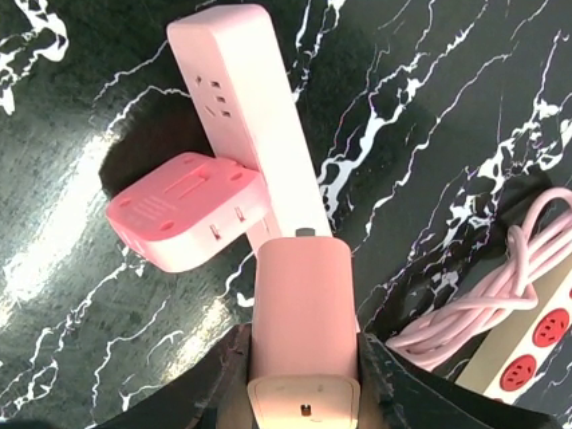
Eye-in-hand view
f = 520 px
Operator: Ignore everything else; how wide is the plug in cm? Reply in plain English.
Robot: Just about 5.7 cm.
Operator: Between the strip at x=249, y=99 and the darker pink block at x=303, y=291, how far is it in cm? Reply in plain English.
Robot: Around 9.7 cm, point to point.
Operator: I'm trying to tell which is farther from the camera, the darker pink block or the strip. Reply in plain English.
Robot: That's the strip.
